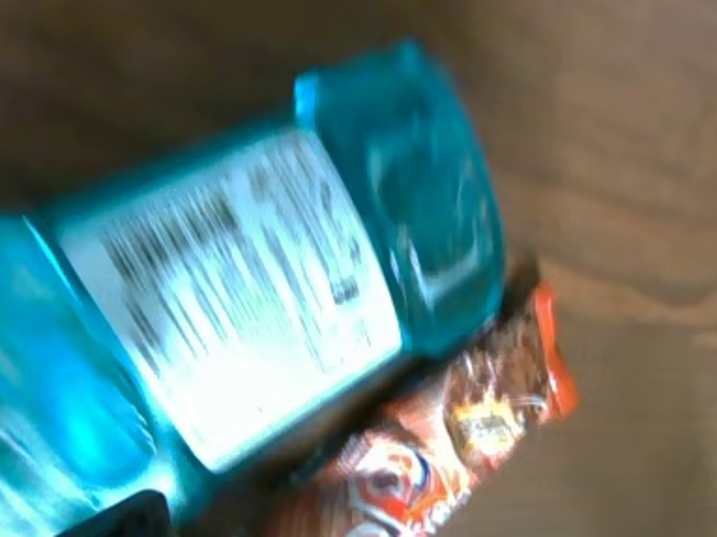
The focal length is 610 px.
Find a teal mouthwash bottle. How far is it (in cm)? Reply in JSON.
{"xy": [94, 343], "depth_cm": 11.5}
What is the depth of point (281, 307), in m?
0.132
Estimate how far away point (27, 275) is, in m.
0.109
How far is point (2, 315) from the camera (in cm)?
10.7
